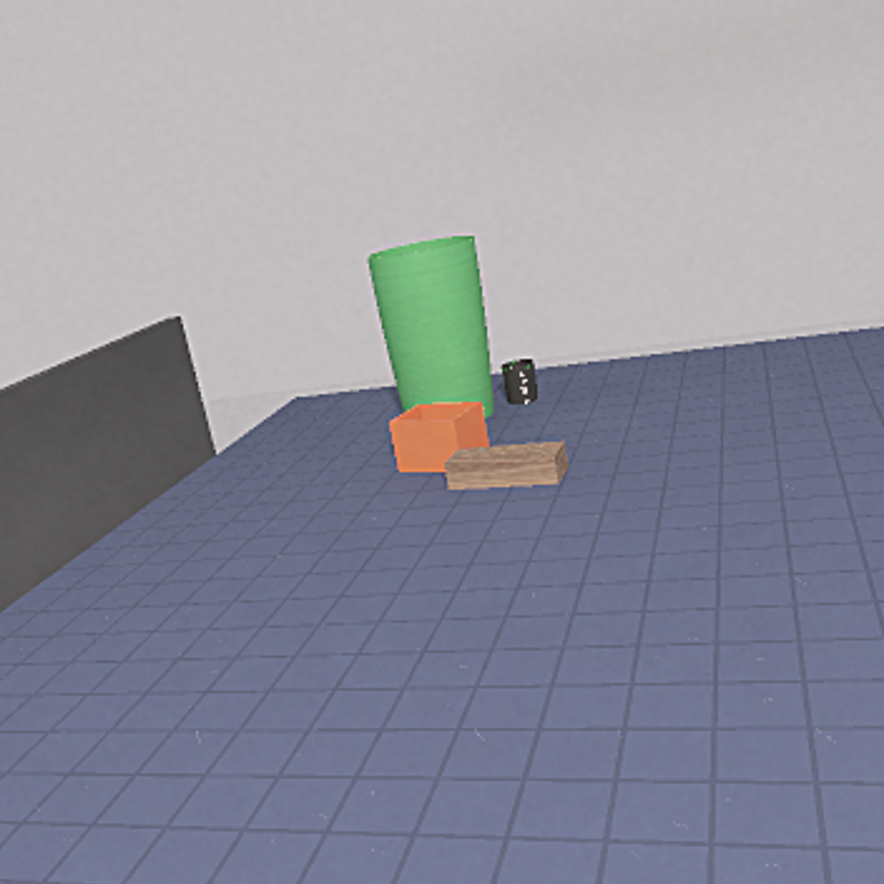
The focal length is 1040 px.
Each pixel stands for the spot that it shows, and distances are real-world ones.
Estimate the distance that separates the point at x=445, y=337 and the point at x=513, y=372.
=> 10 cm
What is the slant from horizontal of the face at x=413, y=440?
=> 90°
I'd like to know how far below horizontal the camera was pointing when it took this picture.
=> 16°
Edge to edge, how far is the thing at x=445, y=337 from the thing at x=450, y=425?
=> 7 cm
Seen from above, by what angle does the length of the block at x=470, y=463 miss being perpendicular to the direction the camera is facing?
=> 19°
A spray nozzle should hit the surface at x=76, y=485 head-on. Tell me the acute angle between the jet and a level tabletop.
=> 0°
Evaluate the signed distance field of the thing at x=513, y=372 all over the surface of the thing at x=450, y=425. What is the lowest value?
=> 15 cm
